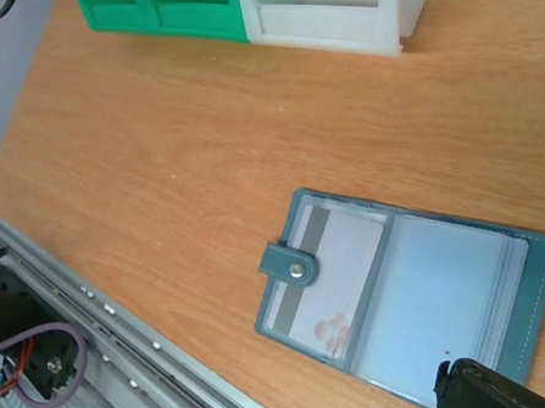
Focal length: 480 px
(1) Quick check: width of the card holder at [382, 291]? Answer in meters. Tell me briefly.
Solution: From the image, the width of the card holder at [382, 291] is estimated at 0.10 m.
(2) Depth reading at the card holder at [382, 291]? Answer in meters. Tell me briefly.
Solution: Measured from the camera, the card holder at [382, 291] is 0.27 m away.
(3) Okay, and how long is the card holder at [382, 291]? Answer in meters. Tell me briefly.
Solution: The longest visible dimension of the card holder at [382, 291] is 0.15 m.
